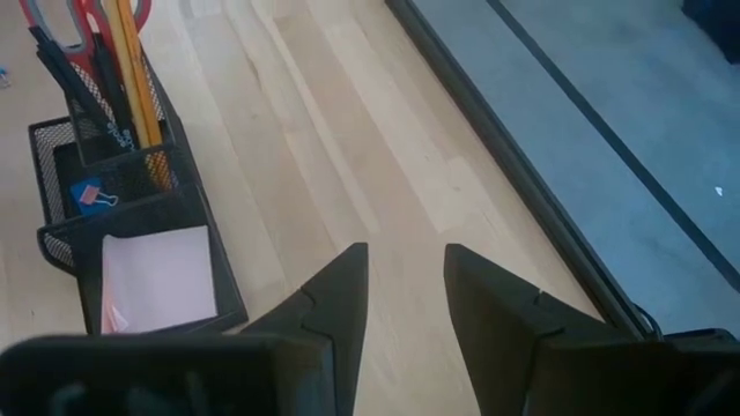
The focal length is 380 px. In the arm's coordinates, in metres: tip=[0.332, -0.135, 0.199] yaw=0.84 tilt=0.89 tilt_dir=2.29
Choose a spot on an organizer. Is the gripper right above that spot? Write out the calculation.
Organizer: at (150, 177)
Where the gripper would land: (346, 365)
Offset right in the picture ≈ -0.148 m
Offset up in the picture ≈ 0.112 m
Picture right, in the arm's axes = (cos(yaw), sin(yaw)) = (cos(0.84), sin(0.84)) = (0.667, 0.745)
Picture up, in the arm's axes = (-sin(yaw), cos(yaw)) = (-0.745, 0.667)
Move = offset right · picture right + offset up · picture up = -0.148 · (0.667, 0.745) + 0.112 · (-0.745, 0.667) = (-0.182, -0.036) m
New position = tip + move = (0.332, -0.135) + (-0.182, -0.036) = (0.150, -0.171) m
Length of the move = √((-0.182)² + (-0.036)²) = 0.186 m
Lined up (within 0.02 m)? 0.186 ≥ 0.02, so no
